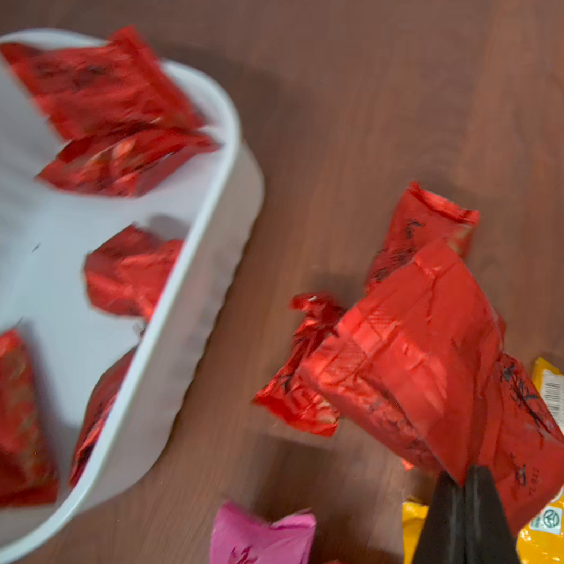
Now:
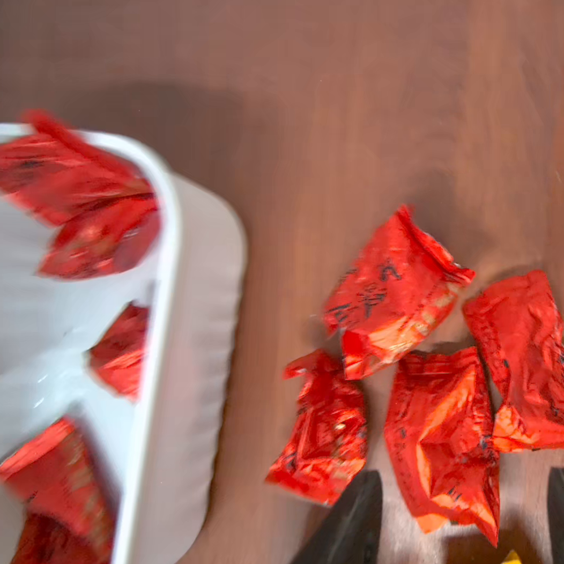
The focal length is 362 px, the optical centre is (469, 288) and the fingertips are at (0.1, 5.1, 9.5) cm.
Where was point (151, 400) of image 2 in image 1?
[173, 294]
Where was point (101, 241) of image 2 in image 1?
[128, 158]
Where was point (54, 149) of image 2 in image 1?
[120, 65]
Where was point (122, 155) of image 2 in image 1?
[184, 88]
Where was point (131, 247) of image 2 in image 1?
[152, 173]
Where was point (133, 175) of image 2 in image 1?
[184, 107]
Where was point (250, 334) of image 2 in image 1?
[249, 275]
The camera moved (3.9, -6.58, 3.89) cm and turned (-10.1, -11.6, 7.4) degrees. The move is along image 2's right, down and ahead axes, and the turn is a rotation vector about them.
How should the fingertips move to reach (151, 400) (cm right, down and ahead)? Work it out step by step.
Match in image 1: (173, 294)
Lens distortion: small
Without the rotation = (173, 294) rotated by (10.1, 11.6, -7.4) degrees = (277, 262)
Disparity in y = 262 − 400 = -138 px
Pixels from centre = 262 − 288 = -26 px
Depth = (focal length × move down − pixels from centre × move ahead) / disparity = (362 × (-6.58) − (-26) × 3.89) / (-138) = (-2381.96 − (-101.14)) / (-138) = -2280.82 / (-138) = 16.5 cm
Right of the camera ≈ -14.5 cm
Down from the camera ≈ 4.8 cm
From the fingertips = (right, down, depth) − fingertips = (-14.5, 4.8, 16.5) − (0.1, 5.1, 9.5) = (-14.6, -0.3, 7.0) cm
Between the fingers? no
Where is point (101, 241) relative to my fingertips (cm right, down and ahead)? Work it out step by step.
Match in image 1: (128, 158)
Lens distortion: small
Without the rotation = (128, 158) rotated by (10.1, 11.6, -7.4) degrees = (214, 146)
Disparity in x = 214 − 101 = 113 px
Pixels from centre = 214 − 469 = -255 px
Depth = (focal length × move right − pixels from centre × move ahead) / disparity = (362 × 3.9 − (-255) × 3.89) / 113 = (1411.8 − (-991.95)) / 113 = 2403.75 / 113 = 21.3 cm
Right of the camera ≈ -21.7 cm
Down from the camera ≈ -2.6 cm
From the fingertips = (right, down, depth) − fingertips = (-21.7, -2.6, 21.3) − (0.1, 5.1, 9.5) = (-21.8, -7.7, 11.8) cm
Between the fingers? no
